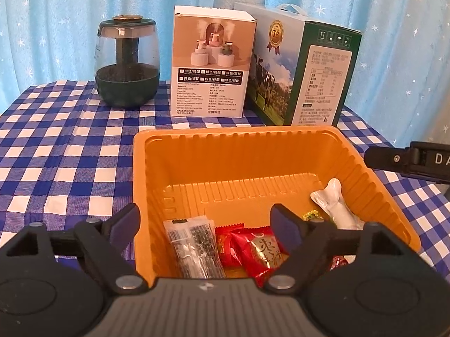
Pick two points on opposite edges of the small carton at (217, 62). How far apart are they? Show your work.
True size ~ 13.2 cm
Edges: (172, 60), (250, 65)
Size in the image = sqrt((250 - 172)**2 + (65 - 60)**2) = 78 px
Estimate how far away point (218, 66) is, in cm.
42.4
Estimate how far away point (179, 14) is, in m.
0.371
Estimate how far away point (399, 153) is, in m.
0.155
